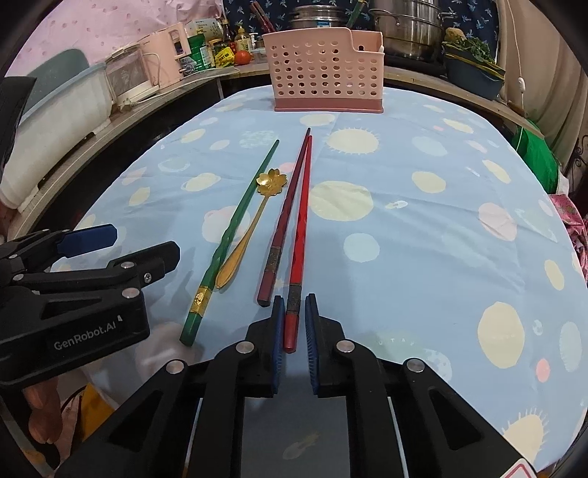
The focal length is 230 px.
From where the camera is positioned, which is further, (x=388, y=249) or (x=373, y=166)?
(x=373, y=166)

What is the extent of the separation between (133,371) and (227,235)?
0.124 metres

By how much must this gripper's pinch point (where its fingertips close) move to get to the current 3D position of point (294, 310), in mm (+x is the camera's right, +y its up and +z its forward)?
(-2, 1, -5)

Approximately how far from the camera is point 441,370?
92 mm

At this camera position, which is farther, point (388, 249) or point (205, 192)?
point (205, 192)

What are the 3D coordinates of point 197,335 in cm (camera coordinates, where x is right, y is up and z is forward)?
(-6.0, -5.4, 12.3)

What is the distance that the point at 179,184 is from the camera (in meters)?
0.228

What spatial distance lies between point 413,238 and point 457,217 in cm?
5.4

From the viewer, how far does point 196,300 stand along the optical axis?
0.133m

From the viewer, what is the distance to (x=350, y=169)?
0.207 m

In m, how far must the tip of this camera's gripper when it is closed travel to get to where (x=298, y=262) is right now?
0.030

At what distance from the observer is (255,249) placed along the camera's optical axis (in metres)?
0.159

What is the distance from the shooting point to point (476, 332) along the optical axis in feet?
0.327

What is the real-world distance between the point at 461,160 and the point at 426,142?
0.169 feet

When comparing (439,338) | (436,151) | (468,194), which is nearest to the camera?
(439,338)

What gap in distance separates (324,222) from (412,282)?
0.252ft

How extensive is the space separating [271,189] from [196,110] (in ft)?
2.261

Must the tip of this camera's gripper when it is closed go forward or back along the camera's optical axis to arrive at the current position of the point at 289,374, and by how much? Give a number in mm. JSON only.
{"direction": "back", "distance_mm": 24}

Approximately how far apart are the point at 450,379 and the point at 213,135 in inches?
15.41

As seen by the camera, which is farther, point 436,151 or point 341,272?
point 436,151

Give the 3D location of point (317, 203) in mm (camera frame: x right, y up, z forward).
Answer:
(18, 35, 181)

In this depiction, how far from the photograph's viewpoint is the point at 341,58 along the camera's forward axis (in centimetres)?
24.5

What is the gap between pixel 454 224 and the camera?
0.496ft

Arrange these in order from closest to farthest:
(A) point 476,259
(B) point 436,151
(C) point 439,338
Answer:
(C) point 439,338, (A) point 476,259, (B) point 436,151

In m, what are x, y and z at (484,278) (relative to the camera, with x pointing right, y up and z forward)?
(0.134, -0.022, 0.119)

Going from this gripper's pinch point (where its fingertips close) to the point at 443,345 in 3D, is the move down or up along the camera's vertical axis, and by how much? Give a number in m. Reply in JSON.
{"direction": "down", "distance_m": 0.019}

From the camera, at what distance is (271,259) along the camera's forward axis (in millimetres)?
148
